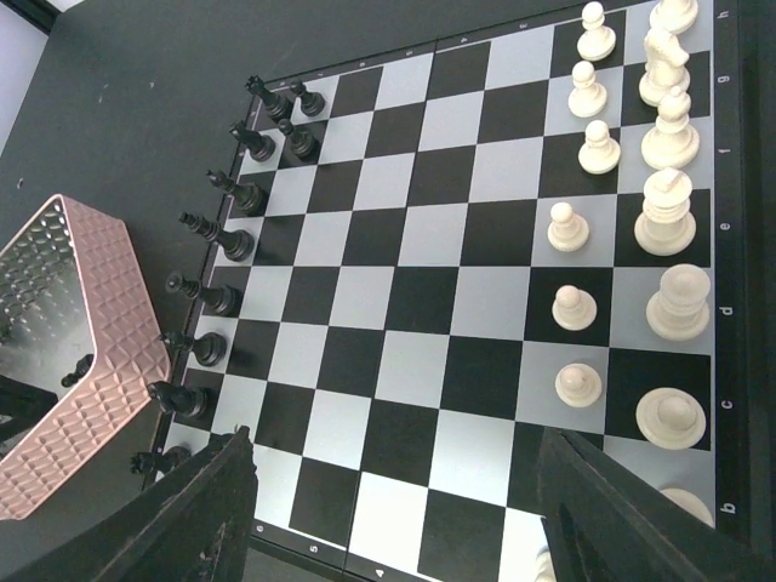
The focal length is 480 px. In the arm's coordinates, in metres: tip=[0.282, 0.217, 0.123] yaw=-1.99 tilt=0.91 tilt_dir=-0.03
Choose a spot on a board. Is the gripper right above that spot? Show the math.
Board: at (400, 351)
Going straight down, the gripper lands at: (512, 466)
Error right in the picture ≈ -0.046 m
Error up in the picture ≈ 0.050 m
Picture right, in the arm's axes = (cos(yaw), sin(yaw)) = (cos(-1.99), sin(-1.99)) = (-0.407, -0.913)
Picture up, in the arm's axes = (-sin(yaw), cos(yaw)) = (0.913, -0.407)
Move = error right * picture right + error up * picture up = -0.046 * (-0.407, -0.913) + 0.050 * (0.913, -0.407) = (0.064, 0.022) m
Goal = tip + move = (0.282, 0.217) + (0.064, 0.022) = (0.346, 0.239) m
Length of the move = sqrt(0.064^2 + 0.022^2) = 0.068 m
Lined up (within 0.02 m)? 0.068 >= 0.02, so no
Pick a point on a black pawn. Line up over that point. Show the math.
Black pawn: at (311, 102)
Going straight down, the gripper lands at: (512, 466)
Error right in the picture ≈ -0.098 m
Error up in the picture ≈ 0.206 m
Picture right, in the arm's axes = (cos(yaw), sin(yaw)) = (cos(-1.99), sin(-1.99)) = (-0.407, -0.913)
Picture up, in the arm's axes = (-sin(yaw), cos(yaw)) = (0.913, -0.407)
Move = error right * picture right + error up * picture up = -0.098 * (-0.407, -0.913) + 0.206 * (0.913, -0.407) = (0.228, 0.006) m
Goal = tip + move = (0.282, 0.217) + (0.228, 0.006) = (0.510, 0.223) m
Length of the move = sqrt(0.228^2 + 0.006^2) = 0.228 m
Already lined up (within 0.02 m)? 0.228 >= 0.02, so no
